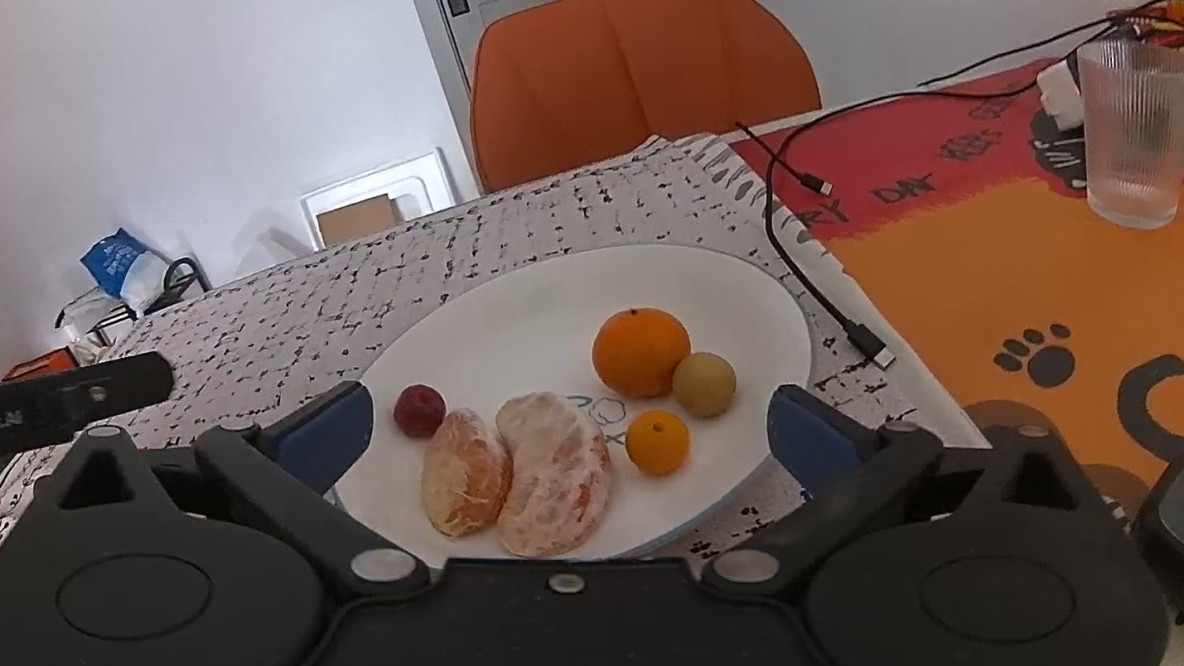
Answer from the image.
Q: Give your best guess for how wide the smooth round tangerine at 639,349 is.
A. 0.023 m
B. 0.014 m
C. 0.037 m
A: C
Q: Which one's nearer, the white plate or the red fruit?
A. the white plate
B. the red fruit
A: B
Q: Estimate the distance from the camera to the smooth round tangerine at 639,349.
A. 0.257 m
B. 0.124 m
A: A
